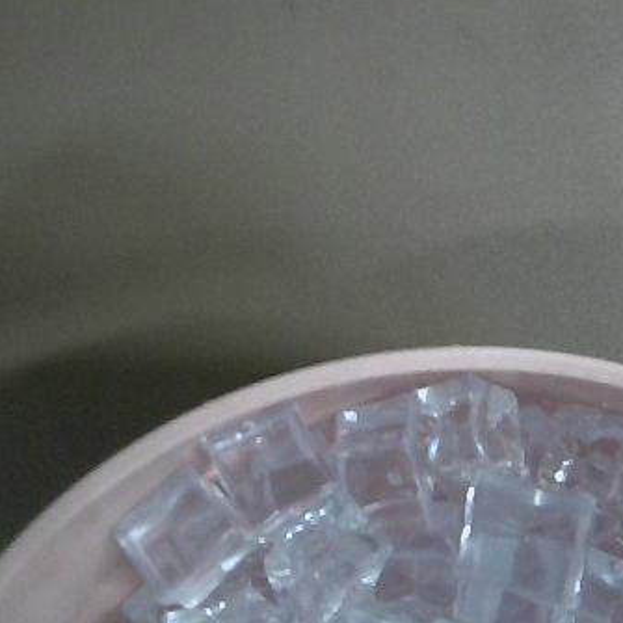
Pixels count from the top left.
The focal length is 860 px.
will need to grip the ice at column 183, row 538, how wide is it
Roughly is fine. about 1 inch
If I'm looking through this camera, how far away is the ice at column 183, row 538? Roughly is fine. about 7 inches
